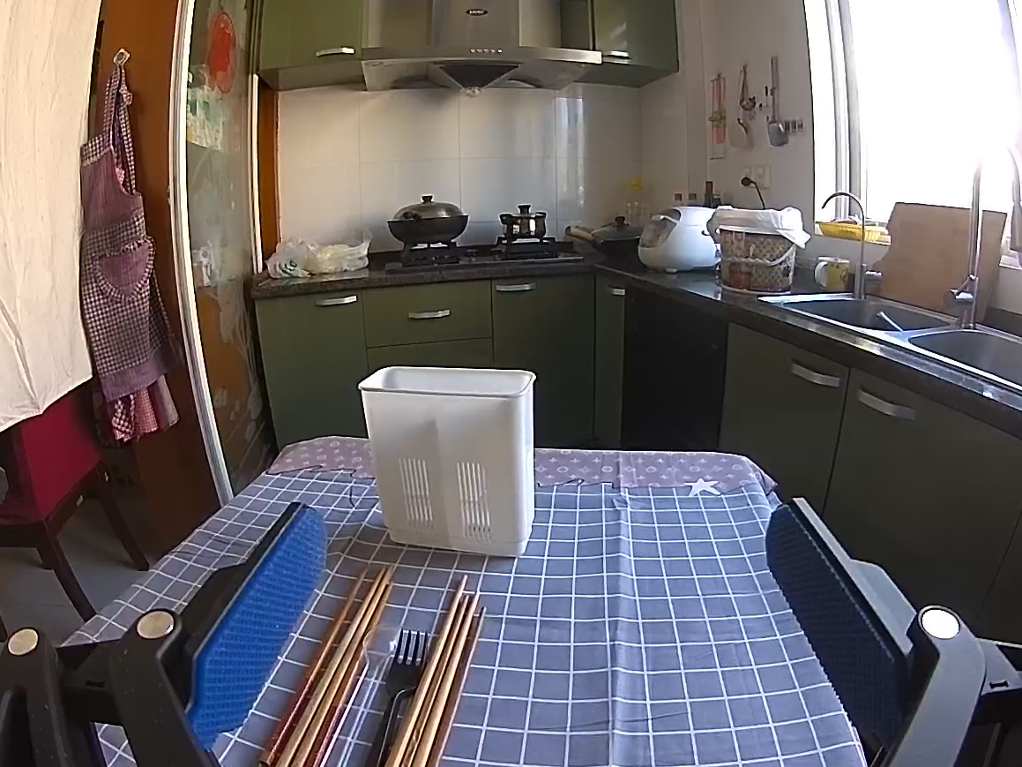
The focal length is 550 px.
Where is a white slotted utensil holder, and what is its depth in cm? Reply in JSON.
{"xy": [452, 458], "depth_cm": 44.3}
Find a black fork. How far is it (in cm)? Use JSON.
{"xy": [397, 692], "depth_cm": 30.8}
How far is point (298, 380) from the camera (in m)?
1.886
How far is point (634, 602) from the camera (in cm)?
40.2
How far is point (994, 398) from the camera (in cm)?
54.5
